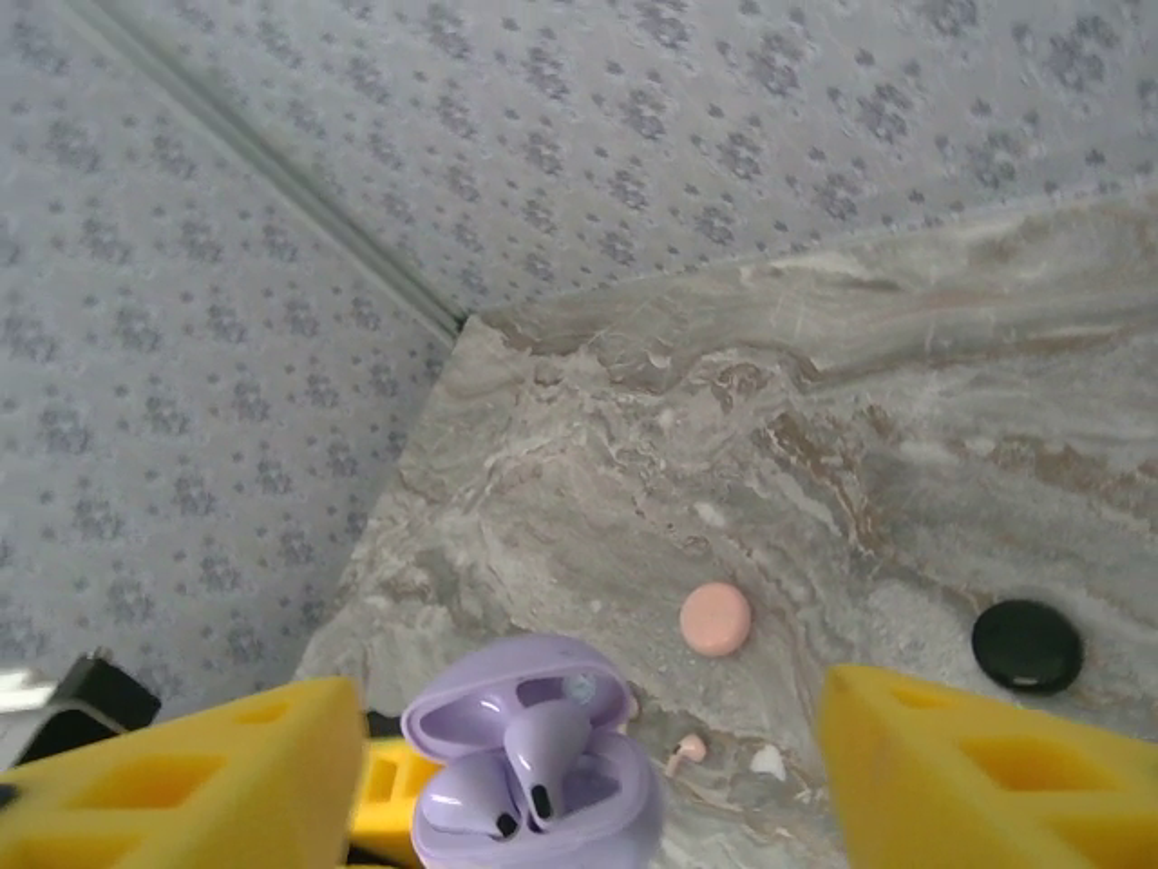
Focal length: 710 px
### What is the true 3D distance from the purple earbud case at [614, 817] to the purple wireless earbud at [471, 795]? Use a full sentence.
The distance separating the purple earbud case at [614, 817] and the purple wireless earbud at [471, 795] is roughly 1.0 inches.

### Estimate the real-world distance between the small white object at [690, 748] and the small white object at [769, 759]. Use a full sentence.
The straight-line distance between the small white object at [690, 748] and the small white object at [769, 759] is 1.9 inches.

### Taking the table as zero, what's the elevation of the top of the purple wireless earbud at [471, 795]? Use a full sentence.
The top of the purple wireless earbud at [471, 795] is 12.8 inches above the table.

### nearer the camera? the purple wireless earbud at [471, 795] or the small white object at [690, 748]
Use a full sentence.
The purple wireless earbud at [471, 795] and the small white object at [690, 748] differ in depth, and the closer of them is the purple wireless earbud.

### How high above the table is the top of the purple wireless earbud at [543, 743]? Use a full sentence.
Measured up from the table, the highest point of the purple wireless earbud at [543, 743] is at 12.7 inches.

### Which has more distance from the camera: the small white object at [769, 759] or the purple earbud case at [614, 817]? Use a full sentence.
Of the purple earbud case at [614, 817] and the small white object at [769, 759], the more remote from the camera is the small white object.

